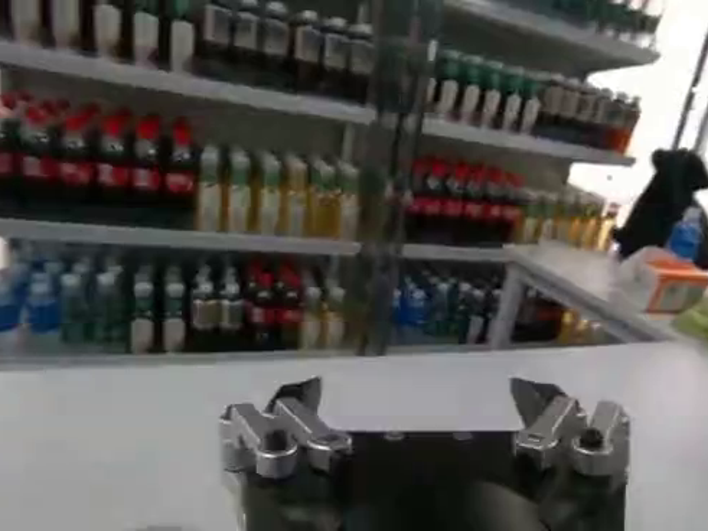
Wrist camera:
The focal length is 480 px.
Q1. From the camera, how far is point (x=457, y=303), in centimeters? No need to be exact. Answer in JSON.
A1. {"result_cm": 152}

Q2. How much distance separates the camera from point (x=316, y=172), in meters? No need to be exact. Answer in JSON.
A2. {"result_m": 1.29}

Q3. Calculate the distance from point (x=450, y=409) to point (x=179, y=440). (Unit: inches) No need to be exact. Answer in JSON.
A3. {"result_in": 11}

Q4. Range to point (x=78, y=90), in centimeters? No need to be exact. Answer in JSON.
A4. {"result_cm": 133}

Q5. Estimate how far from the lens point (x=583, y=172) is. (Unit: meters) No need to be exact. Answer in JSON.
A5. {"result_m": 1.85}

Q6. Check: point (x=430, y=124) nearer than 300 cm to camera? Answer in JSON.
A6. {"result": true}

